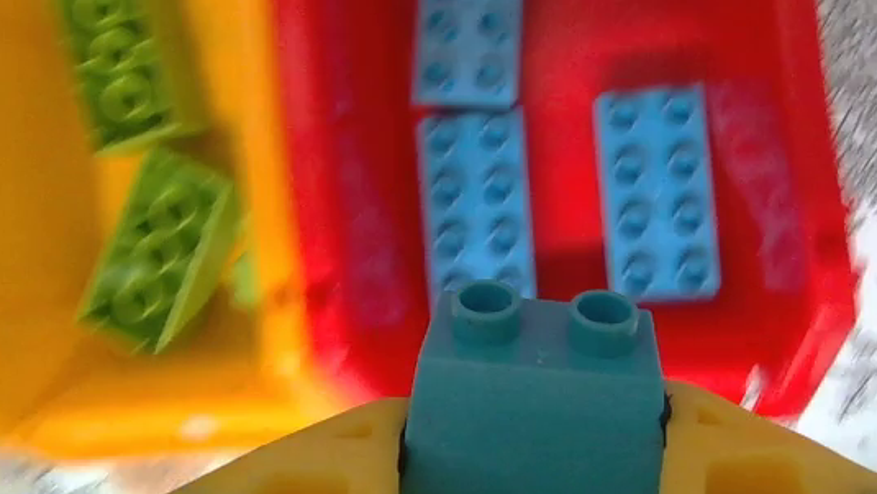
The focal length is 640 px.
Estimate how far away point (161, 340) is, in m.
0.209
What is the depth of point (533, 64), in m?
0.214
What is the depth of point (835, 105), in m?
0.206
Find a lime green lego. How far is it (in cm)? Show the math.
Position in the image: (118, 7)
Opposite edges: (73, 62), (183, 32)
Apparent size = √((183 − 73)² + (62 − 32)²) = 114 px
Actual size ≈ 3.6 cm
Distance = focal length × actual size / apparent size = 640 × 3.6 / 114 = 20.2 cm
